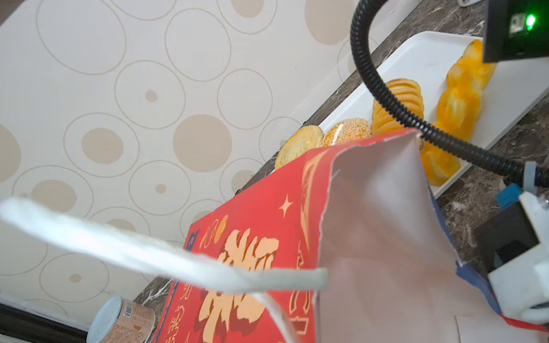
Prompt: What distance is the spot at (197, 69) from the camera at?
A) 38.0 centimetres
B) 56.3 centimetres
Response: B

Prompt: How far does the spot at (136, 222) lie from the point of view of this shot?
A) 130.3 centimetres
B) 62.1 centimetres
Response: B

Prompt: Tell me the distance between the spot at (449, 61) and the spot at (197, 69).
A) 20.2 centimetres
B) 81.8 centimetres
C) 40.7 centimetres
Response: C

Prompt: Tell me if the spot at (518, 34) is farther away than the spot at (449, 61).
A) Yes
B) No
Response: B

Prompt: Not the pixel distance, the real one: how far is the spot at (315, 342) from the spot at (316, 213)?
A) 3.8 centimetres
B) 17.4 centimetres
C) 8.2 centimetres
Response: A

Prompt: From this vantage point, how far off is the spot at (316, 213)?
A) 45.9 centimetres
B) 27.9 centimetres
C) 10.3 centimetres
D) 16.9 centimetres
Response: C

